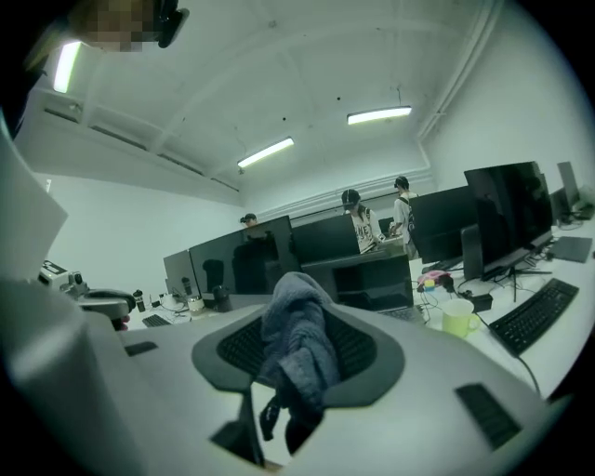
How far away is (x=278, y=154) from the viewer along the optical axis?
123.59 inches

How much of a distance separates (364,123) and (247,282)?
11.829 ft

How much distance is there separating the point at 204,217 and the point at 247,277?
9.698 ft

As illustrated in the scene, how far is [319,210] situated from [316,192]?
0.452 m

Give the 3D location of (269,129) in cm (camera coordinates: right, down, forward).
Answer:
(-58.5, -211.7, 238.0)

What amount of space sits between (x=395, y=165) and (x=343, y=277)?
3548mm

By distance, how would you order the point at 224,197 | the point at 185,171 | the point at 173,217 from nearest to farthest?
the point at 173,217, the point at 185,171, the point at 224,197

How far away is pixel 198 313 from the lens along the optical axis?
0.521 metres

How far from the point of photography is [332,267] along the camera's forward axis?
0.588m

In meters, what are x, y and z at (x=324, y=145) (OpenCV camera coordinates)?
(0.646, -2.190, 3.034)

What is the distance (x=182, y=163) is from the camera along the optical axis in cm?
233.8

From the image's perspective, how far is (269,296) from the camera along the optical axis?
19.39 inches

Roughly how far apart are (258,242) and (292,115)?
9.172 ft

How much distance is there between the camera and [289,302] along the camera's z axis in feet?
0.311

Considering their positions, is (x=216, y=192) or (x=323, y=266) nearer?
(x=323, y=266)

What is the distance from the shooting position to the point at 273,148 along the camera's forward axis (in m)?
2.258

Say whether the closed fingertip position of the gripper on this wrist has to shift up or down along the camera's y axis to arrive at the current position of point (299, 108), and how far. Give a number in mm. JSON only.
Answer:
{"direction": "up", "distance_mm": 2330}

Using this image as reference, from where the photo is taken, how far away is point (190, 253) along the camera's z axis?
66.3 cm

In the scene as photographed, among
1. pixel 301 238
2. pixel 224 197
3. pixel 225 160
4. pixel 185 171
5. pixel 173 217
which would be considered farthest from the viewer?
pixel 224 197

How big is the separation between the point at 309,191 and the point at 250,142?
1785mm

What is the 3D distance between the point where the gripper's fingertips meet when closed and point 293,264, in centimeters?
34.5

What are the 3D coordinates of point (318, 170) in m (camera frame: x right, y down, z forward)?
(0.504, -1.631, 3.314)

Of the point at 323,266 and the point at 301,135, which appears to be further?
the point at 301,135

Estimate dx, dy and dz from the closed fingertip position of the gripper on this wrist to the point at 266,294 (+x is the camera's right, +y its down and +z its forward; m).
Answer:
(-0.113, 0.169, 0.390)

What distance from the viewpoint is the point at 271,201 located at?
382.4 centimetres

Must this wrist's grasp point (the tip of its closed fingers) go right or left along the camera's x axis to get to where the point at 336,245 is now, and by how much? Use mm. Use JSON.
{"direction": "right", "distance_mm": 223}
